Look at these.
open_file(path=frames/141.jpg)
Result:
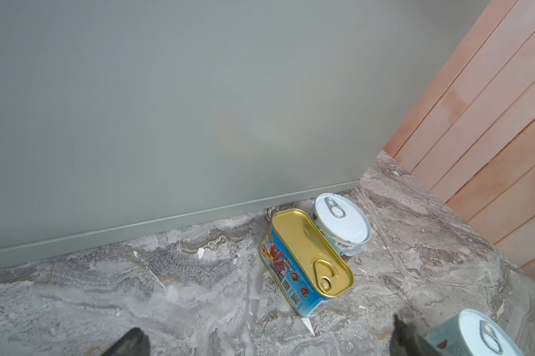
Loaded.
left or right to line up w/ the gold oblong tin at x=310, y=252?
Right
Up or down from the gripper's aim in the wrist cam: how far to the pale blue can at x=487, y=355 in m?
Down: 0.142 m
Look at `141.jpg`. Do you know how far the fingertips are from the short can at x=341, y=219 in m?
0.225 m
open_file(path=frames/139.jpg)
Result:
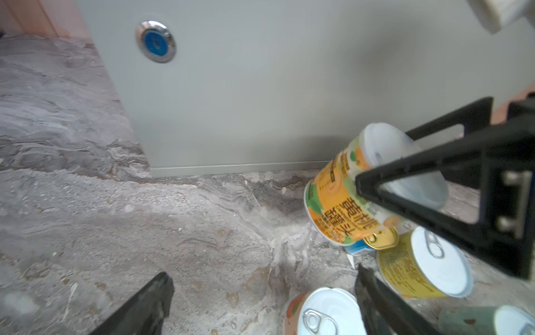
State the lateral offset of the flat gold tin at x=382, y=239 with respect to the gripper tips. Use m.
Right: 0.153 m
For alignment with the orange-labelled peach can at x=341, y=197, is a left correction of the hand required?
No
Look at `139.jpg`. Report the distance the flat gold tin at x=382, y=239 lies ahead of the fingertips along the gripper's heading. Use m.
0.112 m
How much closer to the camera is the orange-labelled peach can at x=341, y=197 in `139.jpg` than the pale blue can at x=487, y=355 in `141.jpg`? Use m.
0.081 m
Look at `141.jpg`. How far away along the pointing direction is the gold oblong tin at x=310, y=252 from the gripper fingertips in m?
0.146 m
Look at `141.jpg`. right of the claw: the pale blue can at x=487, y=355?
Yes
